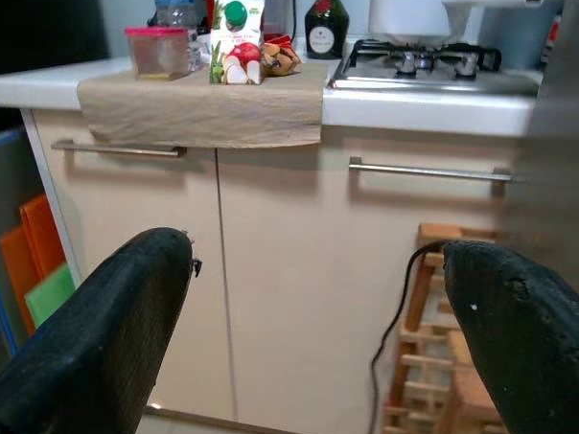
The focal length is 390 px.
(1) please estimate depth for the surface at (151, 258)
(in inches) No need to be exact. Format: JSON
Solution: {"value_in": 3}
(2) please estimate depth for the surface at (354, 388)
(in inches) No need to be exact. Format: JSON
Solution: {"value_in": 28}
(3) please estimate depth for the surface at (220, 80)
(in inches) No need to be exact. Format: JSON
Solution: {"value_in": 20}
(4) please estimate depth for the surface at (56, 148)
(in inches) No need to be exact. Format: JSON
Solution: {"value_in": 22}
(5) please estimate depth for the surface at (242, 18)
(in inches) No need to be exact. Format: JSON
Solution: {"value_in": 20}
